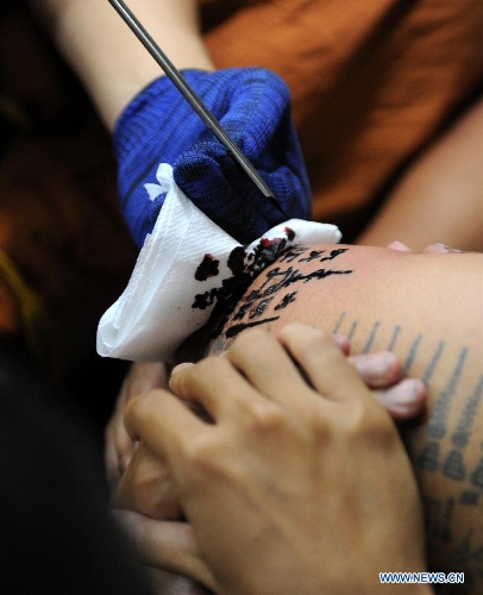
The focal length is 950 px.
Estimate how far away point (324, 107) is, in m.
0.659
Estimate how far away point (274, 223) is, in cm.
52.0
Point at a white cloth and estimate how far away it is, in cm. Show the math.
Location: (182, 275)
Edges: (96, 342), (301, 220)
Size in pixels = √((301 − 96)² + (342 − 220)²) = 239 px
True size ≈ 12.1 cm
Distance = focal length × true size ÷ size in pixels = 950 × 12.1 ÷ 239 = 48.1 cm
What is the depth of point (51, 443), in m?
0.328
